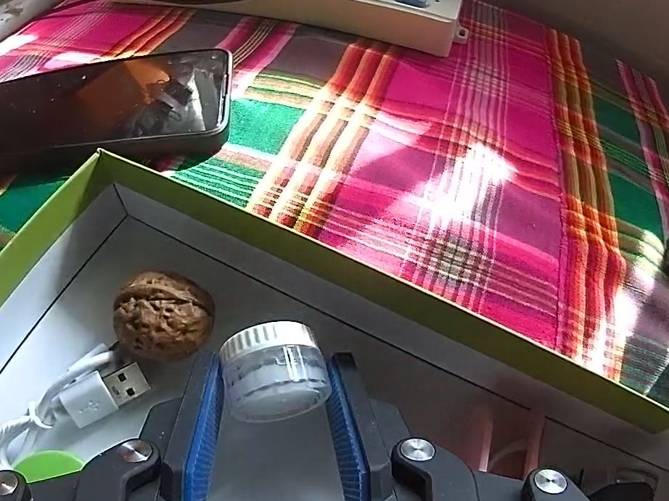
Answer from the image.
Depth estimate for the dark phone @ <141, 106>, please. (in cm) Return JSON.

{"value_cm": 19.3}

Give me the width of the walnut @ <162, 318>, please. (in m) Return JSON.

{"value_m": 0.029}

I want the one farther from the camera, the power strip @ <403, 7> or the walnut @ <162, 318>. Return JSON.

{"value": "power strip"}

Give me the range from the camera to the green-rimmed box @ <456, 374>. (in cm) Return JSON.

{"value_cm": 12.4}

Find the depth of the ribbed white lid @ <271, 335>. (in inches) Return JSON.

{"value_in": 4.3}

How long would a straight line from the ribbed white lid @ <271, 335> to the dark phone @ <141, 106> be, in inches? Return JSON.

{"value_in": 5.3}

